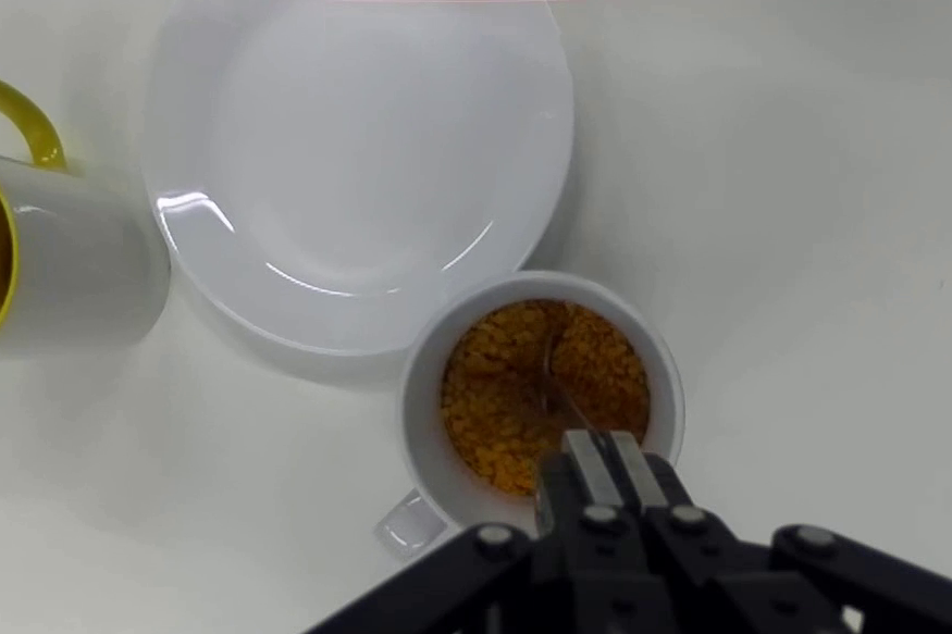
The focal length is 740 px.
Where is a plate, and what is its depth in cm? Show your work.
Location: (366, 143)
Edge pixels: (150, 190), (564, 190)
Size in the image = 564 − 150 = 414 px
True size ≈ 18.9 cm
Distance = focal length × true size / size in the image = 740 × 18.9 / 414 = 33.8 cm
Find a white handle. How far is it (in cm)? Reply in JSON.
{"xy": [411, 527], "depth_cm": 33.8}
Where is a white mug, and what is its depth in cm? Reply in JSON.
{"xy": [79, 268], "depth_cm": 28.7}
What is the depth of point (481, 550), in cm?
11.4
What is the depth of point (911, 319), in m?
0.296
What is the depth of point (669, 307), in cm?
31.2
